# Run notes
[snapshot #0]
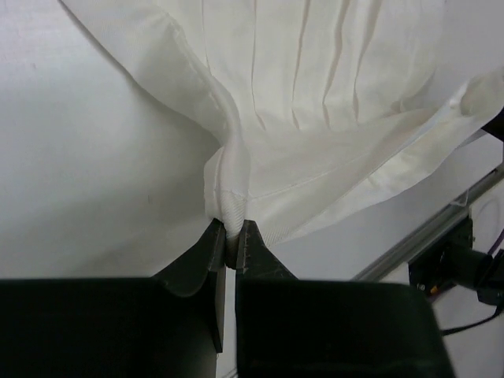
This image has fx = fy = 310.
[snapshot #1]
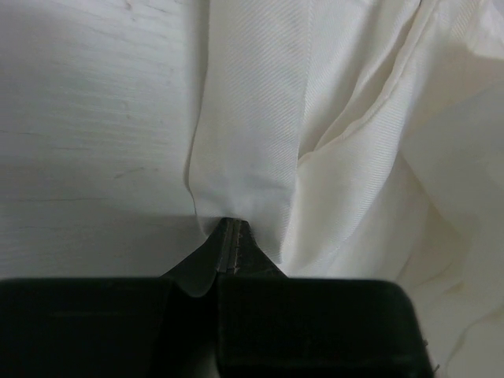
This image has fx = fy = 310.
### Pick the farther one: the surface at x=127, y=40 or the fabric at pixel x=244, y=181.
fabric at pixel x=244, y=181

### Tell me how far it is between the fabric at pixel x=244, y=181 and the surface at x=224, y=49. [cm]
5.2

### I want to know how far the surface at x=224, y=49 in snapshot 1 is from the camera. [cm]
10.7

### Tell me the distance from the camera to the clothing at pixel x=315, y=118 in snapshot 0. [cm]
28.7

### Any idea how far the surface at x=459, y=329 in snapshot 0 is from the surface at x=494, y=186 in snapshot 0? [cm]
29.1

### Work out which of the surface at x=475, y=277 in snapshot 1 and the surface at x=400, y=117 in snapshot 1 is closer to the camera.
surface at x=400, y=117 in snapshot 1

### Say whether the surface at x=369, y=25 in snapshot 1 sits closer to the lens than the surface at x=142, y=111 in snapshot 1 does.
No.

